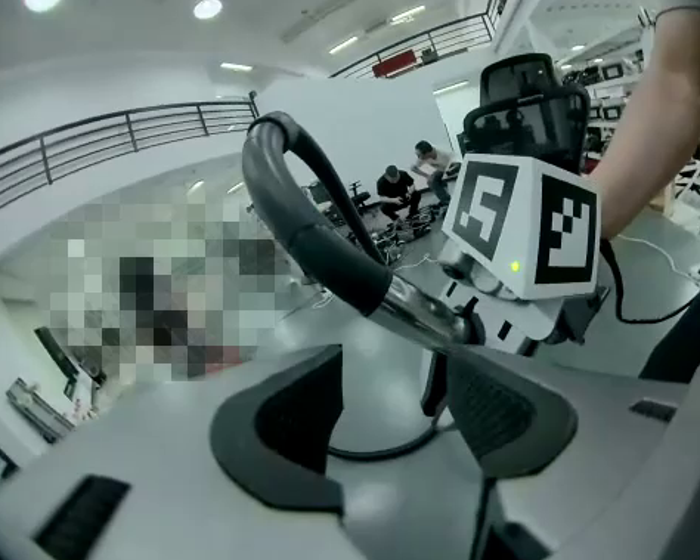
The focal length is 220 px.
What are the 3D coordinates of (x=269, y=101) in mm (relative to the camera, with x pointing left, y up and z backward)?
(2163, 4153, -4319)

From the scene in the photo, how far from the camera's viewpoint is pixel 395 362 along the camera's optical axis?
4.218 feet

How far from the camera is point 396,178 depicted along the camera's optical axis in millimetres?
2619

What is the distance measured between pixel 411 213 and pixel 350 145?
2434 mm

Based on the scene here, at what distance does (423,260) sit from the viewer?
6.687 ft

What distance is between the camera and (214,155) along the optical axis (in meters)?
3.91

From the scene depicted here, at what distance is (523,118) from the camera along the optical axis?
50.5cm

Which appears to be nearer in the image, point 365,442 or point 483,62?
point 365,442

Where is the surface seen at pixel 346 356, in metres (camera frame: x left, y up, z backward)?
(0.033, -0.517, -1.514)

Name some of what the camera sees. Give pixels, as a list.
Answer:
- hose (299,220)
- tube (418,308)

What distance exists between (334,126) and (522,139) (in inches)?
182.61

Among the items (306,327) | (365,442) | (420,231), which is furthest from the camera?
(420,231)

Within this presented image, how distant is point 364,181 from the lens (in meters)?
4.62

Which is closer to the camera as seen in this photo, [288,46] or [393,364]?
[393,364]

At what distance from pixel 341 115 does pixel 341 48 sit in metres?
5.55

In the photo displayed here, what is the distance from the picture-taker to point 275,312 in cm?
250.7

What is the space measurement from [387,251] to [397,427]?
1609mm

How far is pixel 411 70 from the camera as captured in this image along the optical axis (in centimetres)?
414.1
